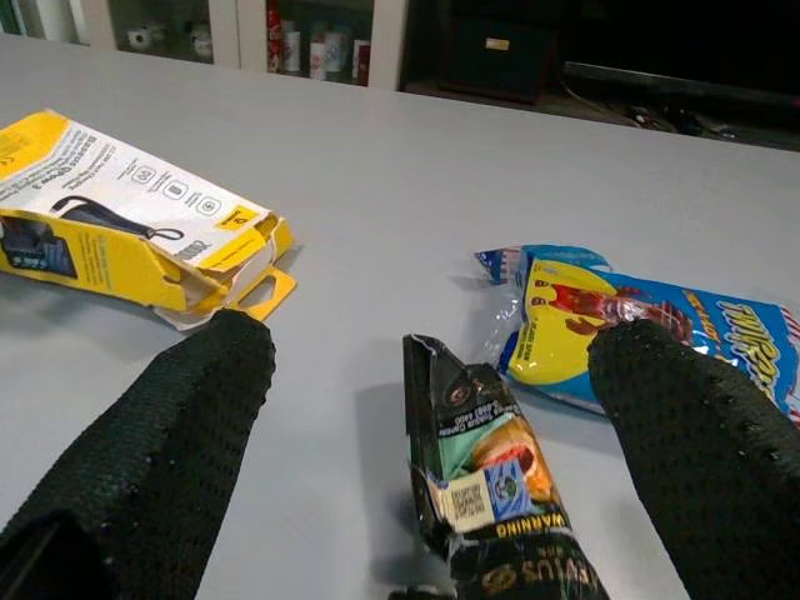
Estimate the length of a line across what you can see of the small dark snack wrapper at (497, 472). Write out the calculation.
Real size ~ 4.7 cm
Endpoints: (417, 509), (541, 452)
Size in the image = sqrt((541 - 417)**2 + (509 - 452)**2) = 136 px
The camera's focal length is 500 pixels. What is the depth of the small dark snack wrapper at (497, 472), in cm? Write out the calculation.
Depth = focal length * real size / size in the image = 500 * 4.7 / 136 = 17.3 cm
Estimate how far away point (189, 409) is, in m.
0.066
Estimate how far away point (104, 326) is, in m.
0.241
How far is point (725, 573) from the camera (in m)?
0.066
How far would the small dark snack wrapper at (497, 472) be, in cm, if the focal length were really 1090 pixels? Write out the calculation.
Depth = focal length * real size / size in the image = 1090 * 4.7 / 136 = 37.7 cm
